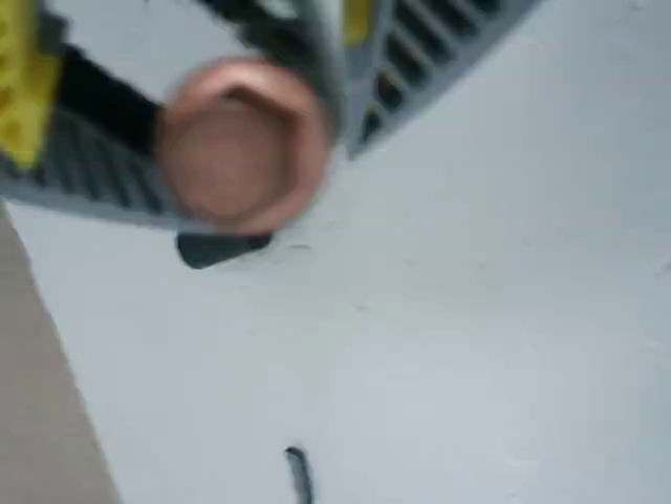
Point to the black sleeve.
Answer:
(220,248)

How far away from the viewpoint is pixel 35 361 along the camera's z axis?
8.66 inches

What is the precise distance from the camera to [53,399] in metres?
0.215

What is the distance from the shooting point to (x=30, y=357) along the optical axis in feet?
0.723
